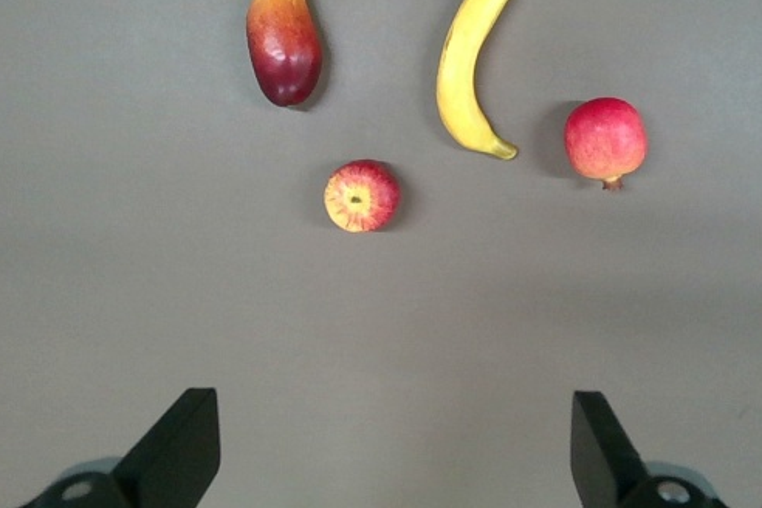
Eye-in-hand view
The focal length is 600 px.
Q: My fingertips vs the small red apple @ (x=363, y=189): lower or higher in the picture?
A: lower
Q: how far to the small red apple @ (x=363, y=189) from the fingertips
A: 16.0 inches
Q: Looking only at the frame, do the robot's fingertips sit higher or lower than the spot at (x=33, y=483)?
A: higher
